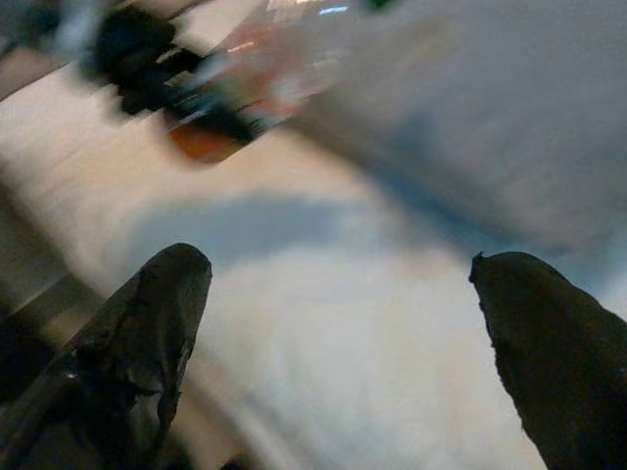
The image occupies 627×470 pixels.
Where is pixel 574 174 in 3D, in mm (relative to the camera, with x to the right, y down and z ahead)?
(122, -27, 184)

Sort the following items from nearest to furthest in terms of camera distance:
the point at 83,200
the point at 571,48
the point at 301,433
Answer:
the point at 571,48 → the point at 301,433 → the point at 83,200

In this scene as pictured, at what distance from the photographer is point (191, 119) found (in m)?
0.25

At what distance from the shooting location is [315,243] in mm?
304

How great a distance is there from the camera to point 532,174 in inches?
7.55

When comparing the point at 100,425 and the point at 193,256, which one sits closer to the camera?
the point at 100,425

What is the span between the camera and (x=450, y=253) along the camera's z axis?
10.74 inches

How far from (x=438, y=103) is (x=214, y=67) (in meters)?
0.14

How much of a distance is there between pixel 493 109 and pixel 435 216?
0.10 meters

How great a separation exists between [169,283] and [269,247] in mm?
234

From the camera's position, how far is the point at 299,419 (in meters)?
0.25

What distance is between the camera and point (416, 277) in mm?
268

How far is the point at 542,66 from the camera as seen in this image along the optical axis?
0.20 metres

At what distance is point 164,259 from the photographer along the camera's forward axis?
0.284ft

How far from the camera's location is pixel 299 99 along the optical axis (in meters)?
0.24

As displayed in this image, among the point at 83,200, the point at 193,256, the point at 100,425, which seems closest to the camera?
the point at 100,425

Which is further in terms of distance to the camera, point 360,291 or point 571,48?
point 360,291

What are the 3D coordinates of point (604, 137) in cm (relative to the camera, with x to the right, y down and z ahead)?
(13.6, -4.4, 18.3)

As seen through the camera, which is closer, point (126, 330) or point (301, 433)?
point (126, 330)

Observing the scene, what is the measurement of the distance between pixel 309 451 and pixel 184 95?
0.23 meters

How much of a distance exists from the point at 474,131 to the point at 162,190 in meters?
0.30

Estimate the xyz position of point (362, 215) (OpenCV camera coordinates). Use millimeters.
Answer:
(38, -13, 306)
